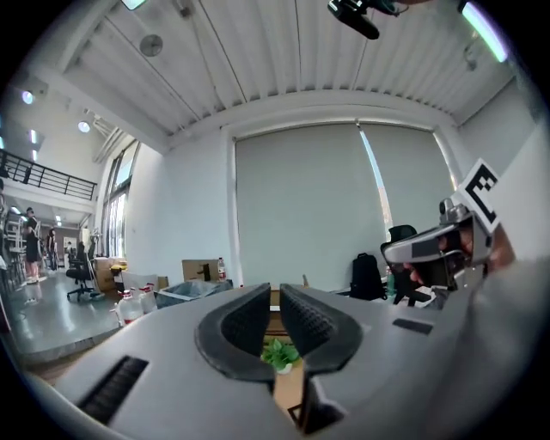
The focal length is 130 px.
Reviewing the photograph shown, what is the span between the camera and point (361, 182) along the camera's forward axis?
135.6 cm

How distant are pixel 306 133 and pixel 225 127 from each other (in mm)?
1127

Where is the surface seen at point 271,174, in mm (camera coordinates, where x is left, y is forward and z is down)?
(41, 1540, -560)

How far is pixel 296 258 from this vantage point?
54.35 inches

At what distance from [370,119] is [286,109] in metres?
1.254

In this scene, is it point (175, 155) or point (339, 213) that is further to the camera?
point (175, 155)

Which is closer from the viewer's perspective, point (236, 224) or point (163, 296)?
point (163, 296)

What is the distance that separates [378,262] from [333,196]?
37.17 inches

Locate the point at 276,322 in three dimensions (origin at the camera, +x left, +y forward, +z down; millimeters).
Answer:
(-16, 965, 909)

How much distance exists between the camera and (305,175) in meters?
1.470

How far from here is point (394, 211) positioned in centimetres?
124.2

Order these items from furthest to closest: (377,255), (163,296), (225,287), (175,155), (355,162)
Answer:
(175,155), (355,162), (377,255), (225,287), (163,296)

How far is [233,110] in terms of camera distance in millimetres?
1446

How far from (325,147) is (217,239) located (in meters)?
1.712

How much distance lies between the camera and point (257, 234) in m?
1.479

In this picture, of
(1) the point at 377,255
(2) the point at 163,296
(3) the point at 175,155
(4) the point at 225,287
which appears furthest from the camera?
(3) the point at 175,155

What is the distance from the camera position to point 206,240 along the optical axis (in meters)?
1.372

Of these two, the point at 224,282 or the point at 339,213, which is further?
the point at 339,213

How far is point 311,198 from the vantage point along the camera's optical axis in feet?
4.687

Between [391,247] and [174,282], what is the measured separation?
2.143m

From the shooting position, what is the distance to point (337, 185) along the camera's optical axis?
1400mm

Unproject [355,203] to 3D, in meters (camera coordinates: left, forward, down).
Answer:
(-0.929, 1.345, -0.188)

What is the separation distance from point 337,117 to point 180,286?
2796 millimetres
